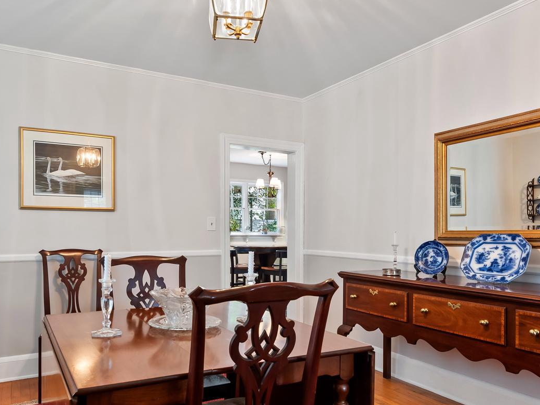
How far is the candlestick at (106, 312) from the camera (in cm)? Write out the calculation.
Endpoints: (106, 279), (106, 338)
True size: about 23.4 cm
Size in the image = 338 - 279 = 59 px
Focal length: about 440 px
Distance = focal length * true size / size in the image = 440 * 23.4 / 59 = 174.5 cm
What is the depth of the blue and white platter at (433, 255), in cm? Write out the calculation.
Endpoints: (431, 240), (431, 275)
True size: about 23.7 cm
Size in the image = 275 - 240 = 35 px
Distance = focal length * true size / size in the image = 440 * 23.7 / 35 = 297.9 cm
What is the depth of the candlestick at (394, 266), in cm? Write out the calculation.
Endpoints: (393, 243), (391, 276)
True size: about 23.9 cm
Size in the image = sqrt((393 - 391)^2 + (276 - 243)^2) = 33 px
Distance = focal length * true size / size in the image = 440 * 23.9 / 33 = 318.7 cm
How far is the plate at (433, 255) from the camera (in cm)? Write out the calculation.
Endpoints: (431, 240), (431, 275)
True size: about 23.6 cm
Size in the image = 275 - 240 = 35 px
Distance = focal length * true size / size in the image = 440 * 23.6 / 35 = 296.7 cm
